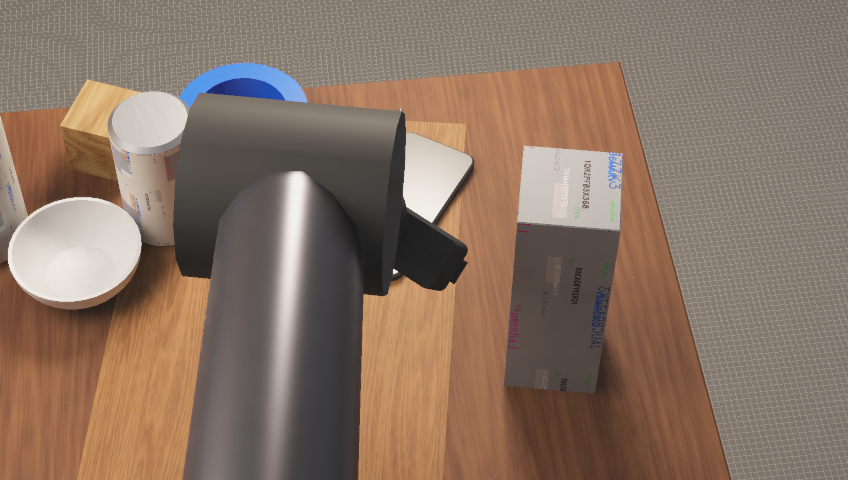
closer one? the bowl at [75, 252] / the box at [563, 267]
(A) the bowl
(B) the box
Answer: B
Depth-wise, the can at [148, 160] or the surface at [722, 294]: which comes first?
(A) the can at [148, 160]
(B) the surface at [722, 294]
Answer: A
Quick one: the surface at [324, 470] or the surface at [438, 332], which is farther out from the camera?
(A) the surface at [438, 332]
(B) the surface at [324, 470]
Answer: A
Quick one: the surface at [172, 105] nearer the lens than the surface at [88, 15]?
(A) No
(B) Yes
Answer: B
